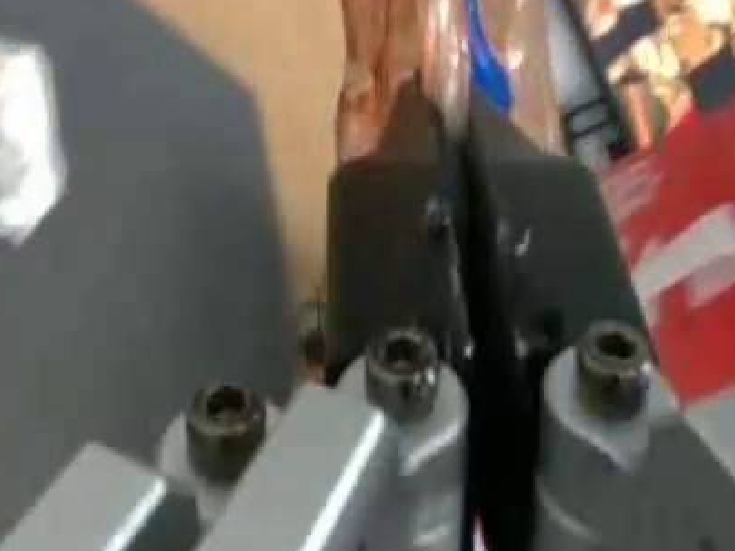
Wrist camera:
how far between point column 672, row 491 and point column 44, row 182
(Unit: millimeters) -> 303 mm
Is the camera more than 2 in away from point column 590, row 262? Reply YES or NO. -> YES
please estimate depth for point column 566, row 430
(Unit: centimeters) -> 9.3 cm
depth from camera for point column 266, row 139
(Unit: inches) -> 22.9 in
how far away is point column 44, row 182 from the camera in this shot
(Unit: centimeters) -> 34.4 cm
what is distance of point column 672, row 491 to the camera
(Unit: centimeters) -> 8.7 cm
